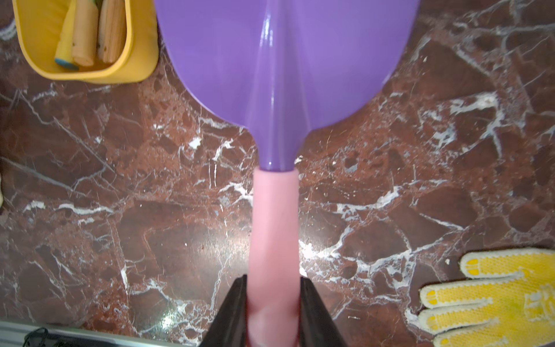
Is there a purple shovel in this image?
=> yes
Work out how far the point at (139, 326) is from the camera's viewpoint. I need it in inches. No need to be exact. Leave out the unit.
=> 14
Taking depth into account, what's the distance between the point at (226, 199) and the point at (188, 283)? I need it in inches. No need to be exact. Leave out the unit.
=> 6
